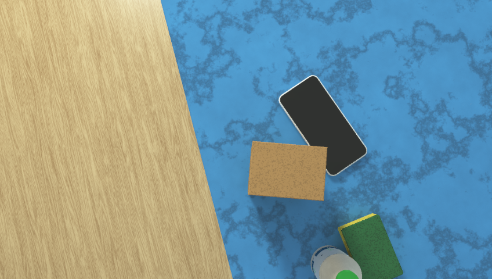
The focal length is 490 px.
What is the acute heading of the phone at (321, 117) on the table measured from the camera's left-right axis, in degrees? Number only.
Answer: 56
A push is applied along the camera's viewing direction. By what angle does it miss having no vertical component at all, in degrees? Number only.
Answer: 85
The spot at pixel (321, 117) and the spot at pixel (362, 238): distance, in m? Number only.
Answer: 0.206
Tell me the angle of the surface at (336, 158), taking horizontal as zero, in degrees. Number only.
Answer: 0
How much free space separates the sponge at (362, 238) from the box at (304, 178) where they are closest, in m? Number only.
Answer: 0.073
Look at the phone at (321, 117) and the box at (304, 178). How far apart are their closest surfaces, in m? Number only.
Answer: 0.009
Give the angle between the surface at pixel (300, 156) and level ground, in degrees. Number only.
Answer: 0
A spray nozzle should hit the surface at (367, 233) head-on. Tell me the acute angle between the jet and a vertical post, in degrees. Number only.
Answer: 0
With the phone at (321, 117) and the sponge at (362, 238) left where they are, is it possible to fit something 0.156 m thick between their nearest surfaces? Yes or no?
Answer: No
